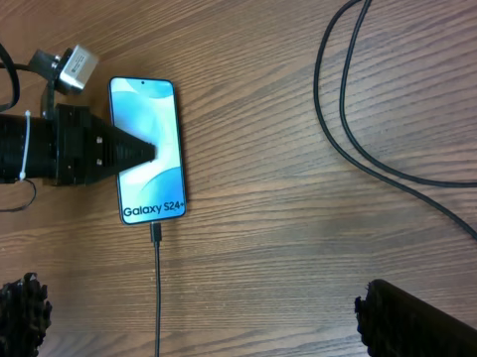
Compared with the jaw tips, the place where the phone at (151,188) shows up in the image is higher.
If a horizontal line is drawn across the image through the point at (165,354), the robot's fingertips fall above it.
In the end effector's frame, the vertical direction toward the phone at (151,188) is down.
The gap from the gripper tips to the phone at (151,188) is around 262 mm.
